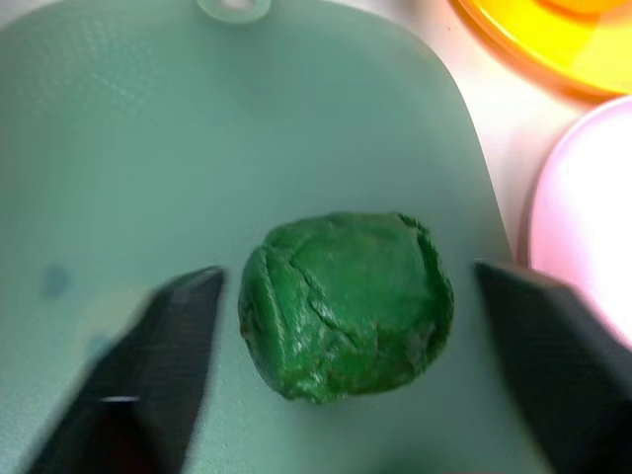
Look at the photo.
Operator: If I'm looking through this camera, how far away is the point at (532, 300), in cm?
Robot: 7.8cm
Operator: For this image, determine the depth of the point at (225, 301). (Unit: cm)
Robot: 12.6cm
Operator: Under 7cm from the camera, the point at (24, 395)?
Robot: No
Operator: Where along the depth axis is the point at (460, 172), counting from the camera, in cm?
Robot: 16.9cm
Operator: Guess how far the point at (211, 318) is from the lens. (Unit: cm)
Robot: 9.1cm
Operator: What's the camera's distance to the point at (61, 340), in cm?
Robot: 12.4cm
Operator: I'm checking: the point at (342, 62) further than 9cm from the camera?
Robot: Yes
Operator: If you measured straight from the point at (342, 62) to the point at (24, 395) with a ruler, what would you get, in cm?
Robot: 17.1cm
